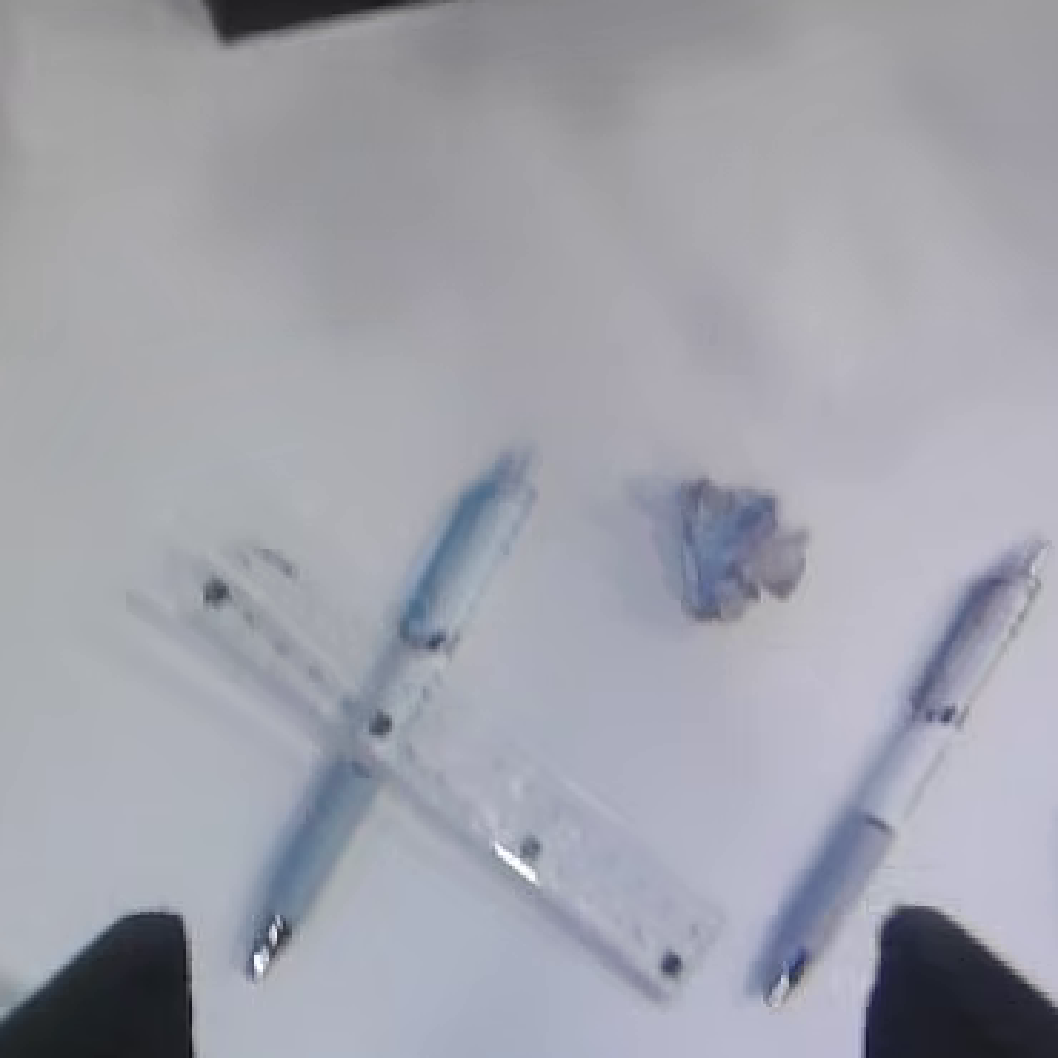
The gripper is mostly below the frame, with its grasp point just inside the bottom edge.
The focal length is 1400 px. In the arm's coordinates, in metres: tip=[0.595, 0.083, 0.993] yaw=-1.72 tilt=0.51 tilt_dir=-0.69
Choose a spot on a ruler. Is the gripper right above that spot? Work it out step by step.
Ruler: pixel (247, 607)
Going straight down, the gripper lands at: (260, 826)
Error right in the picture ≈ -0.005 m
Error up in the picture ≈ 0.052 m
Picture right, in the arm's axes = (cos(yaw), sin(yaw)) = (cos(-1.72), sin(-1.72)) = (-0.149, -0.989)
Picture up, in the arm's axes = (-sin(yaw), cos(yaw)) = (0.989, -0.149)
Move = error right × picture right + error up × picture up = -0.005 × (-0.149, -0.989) + 0.052 × (0.989, -0.149) = (0.052, -0.003) m
New position = tip + move = (0.595, 0.083) + (0.052, -0.003) = (0.647, 0.080) m
Length of the move = √(0.052² + (-0.003)²) = 0.052 m
Lined up (within 0.02 m)? 0.052 ≥ 0.02, so no
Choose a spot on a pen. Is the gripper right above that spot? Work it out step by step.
Pen: pixel (996, 613)
Going straight down, the gripper lands at: (260, 826)
Error right in the picture ≈ 0.196 m
Error up in the picture ≈ 0.057 m
Picture right, in the arm's axes = (cos(yaw), sin(yaw)) = (cos(-1.72), sin(-1.72)) = (-0.149, -0.989)
Picture up, in the arm's axes = (-sin(yaw), cos(yaw)) = (0.989, -0.149)
Move = error right × picture right + error up × picture up = 0.196 × (-0.149, -0.989) + 0.057 × (0.989, -0.149) = (0.027, -0.202) m
New position = tip + move = (0.595, 0.083) + (0.027, -0.202) = (0.622, -0.119) m
Length of the move = √(0.027² + (-0.202)²) = 0.204 m
Lined up (within 0.02 m)? 0.204 ≥ 0.02, so no
